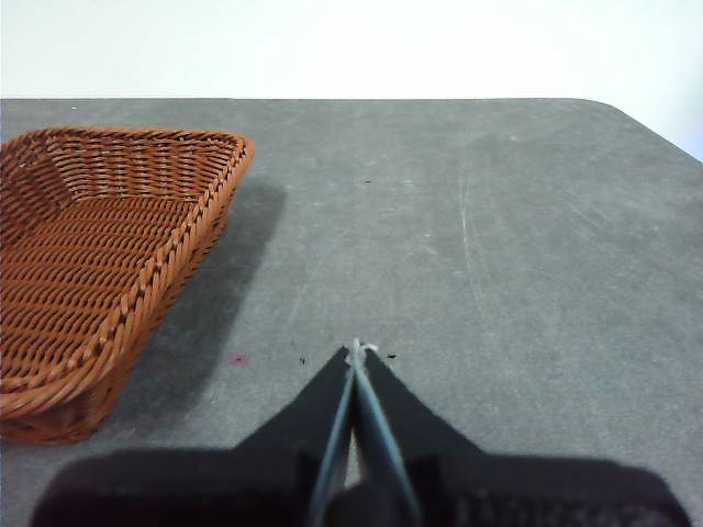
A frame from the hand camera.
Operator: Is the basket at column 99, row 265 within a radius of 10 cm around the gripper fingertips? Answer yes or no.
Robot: No
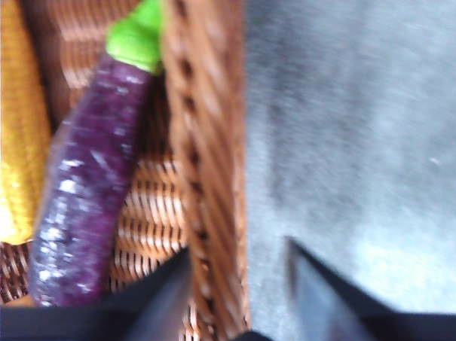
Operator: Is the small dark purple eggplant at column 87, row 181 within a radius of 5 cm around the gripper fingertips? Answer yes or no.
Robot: No
